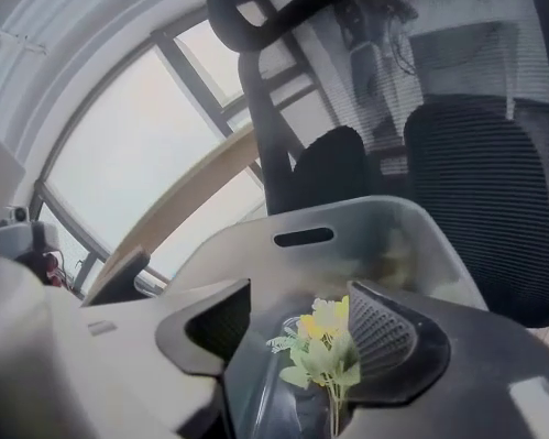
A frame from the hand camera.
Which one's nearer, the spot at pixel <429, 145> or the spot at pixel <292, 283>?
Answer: The closer one is the spot at pixel <429, 145>.
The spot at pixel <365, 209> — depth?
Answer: Approximately 0.156 m.
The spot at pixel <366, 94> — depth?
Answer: The camera is 0.131 m from the spot at pixel <366, 94>.
